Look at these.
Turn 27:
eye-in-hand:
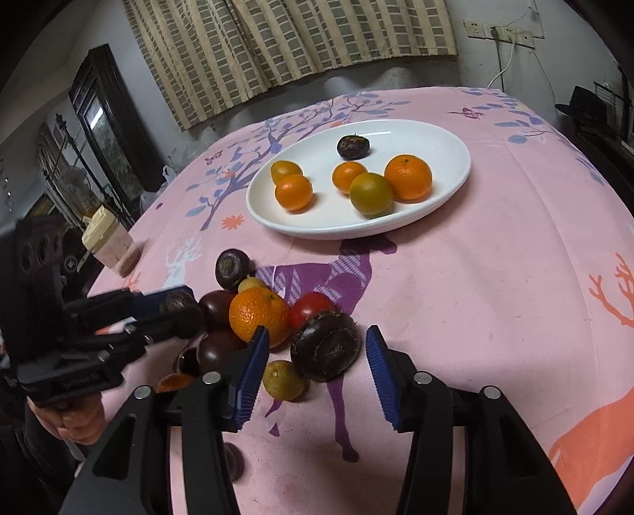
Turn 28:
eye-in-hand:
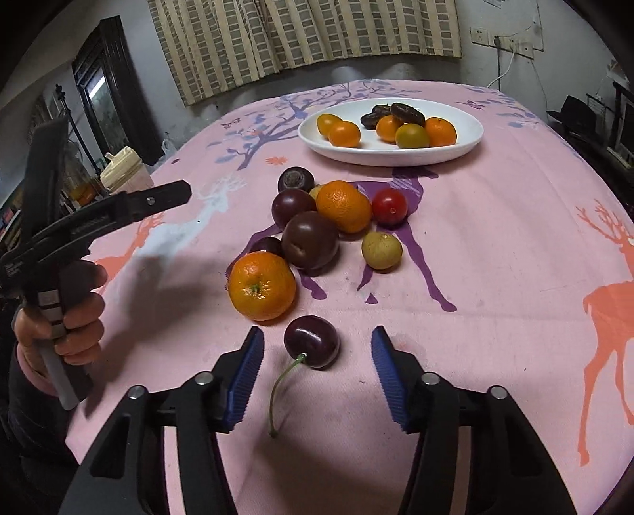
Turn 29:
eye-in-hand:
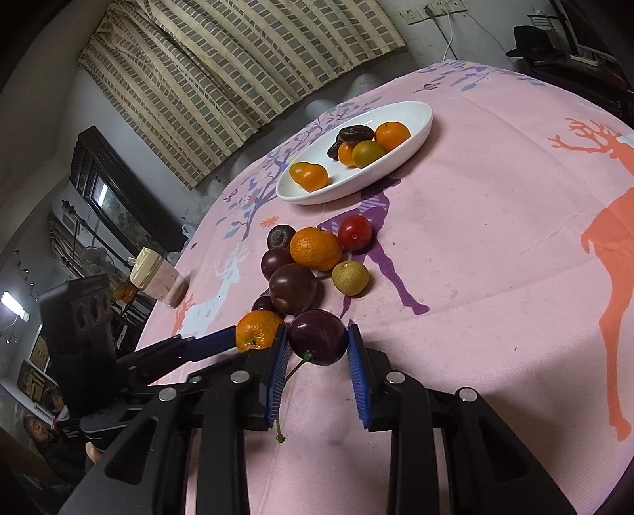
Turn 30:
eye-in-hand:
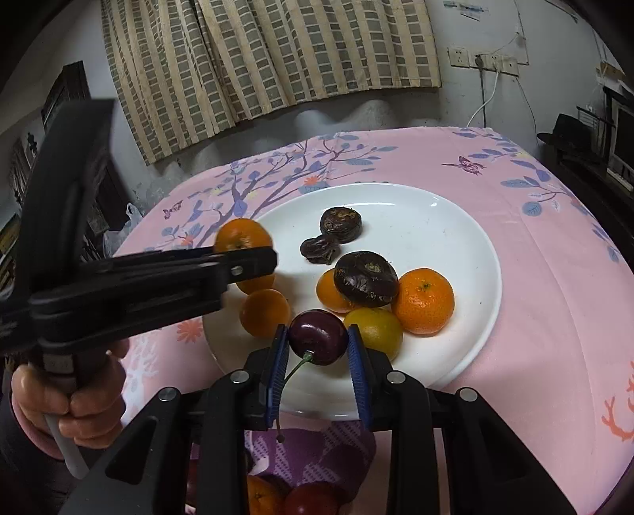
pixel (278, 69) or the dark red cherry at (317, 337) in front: the dark red cherry at (317, 337)
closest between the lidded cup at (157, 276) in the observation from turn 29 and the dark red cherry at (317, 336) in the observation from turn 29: the dark red cherry
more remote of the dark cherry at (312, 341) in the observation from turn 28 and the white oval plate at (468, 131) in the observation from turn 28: the white oval plate
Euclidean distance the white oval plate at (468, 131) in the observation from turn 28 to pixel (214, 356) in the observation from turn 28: 38.3 centimetres
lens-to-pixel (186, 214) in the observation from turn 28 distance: 28.7 centimetres
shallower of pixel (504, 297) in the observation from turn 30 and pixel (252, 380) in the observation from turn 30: pixel (252, 380) in the observation from turn 30
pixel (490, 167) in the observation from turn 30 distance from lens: 29.6 centimetres
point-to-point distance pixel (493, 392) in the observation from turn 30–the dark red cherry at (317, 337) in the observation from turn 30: 12.3 centimetres
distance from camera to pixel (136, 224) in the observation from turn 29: 139.8 centimetres
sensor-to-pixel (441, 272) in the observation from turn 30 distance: 19.1 centimetres
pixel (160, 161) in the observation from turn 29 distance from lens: 125.0 centimetres
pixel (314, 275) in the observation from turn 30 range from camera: 23.1 centimetres
